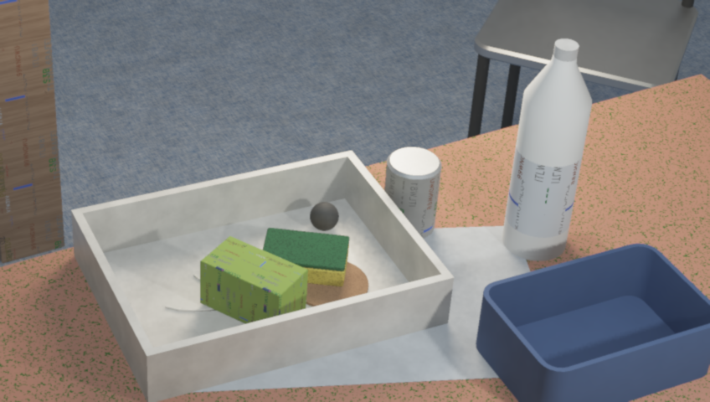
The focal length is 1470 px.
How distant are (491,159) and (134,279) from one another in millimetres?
588

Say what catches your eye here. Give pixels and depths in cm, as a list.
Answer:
- can [414, 186]: 195.1 cm
- bottle [547, 157]: 189.3 cm

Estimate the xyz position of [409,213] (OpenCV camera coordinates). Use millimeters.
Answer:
(73, 16, 1977)

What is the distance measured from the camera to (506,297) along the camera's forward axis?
1830 mm

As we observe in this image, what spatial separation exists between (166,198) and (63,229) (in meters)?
1.37

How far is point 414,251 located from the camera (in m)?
1.90

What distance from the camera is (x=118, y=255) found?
193.9cm

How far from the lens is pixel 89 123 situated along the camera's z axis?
3.69 metres

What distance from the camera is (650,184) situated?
2157 millimetres

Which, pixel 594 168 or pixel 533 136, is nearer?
pixel 533 136

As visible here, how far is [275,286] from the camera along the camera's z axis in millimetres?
1793

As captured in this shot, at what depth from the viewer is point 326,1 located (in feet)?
14.07

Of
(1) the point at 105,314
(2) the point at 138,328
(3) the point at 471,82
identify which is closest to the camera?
(2) the point at 138,328

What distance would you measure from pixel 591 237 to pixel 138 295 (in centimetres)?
63.1

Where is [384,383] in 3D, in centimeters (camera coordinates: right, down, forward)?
(3.6, 22.1, 177.6)

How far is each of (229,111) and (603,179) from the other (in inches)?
69.48

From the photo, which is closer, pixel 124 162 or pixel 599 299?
pixel 599 299

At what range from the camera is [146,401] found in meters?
1.73
